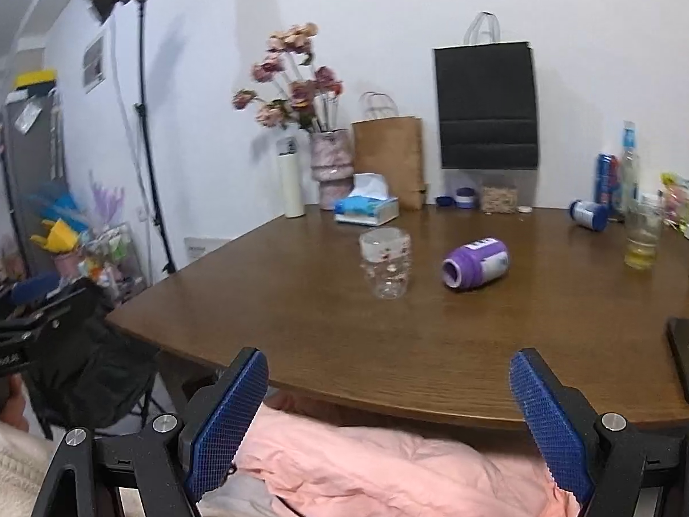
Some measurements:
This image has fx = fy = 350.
Judging from the image, how far is the cup located at (383,248) from the purple bottle located at (481,261) in mm? -> Somewhere around 142 millimeters.
What's the actual width across the cup located at (383,248) in mm? -> roughly 68 millimeters
The purple bottle located at (481,261) width in mm? -> Just about 62 millimeters.
Give me the range from the camera to the cup located at (383,248). Measure in mm. -> 467 millimeters, roughly.
Actual length of the purple bottle located at (481,261), please. Measure in mm. -> Roughly 105 millimeters.
What size is the cup located at (383,248) along its longest edge in mm? -> 104 millimeters.
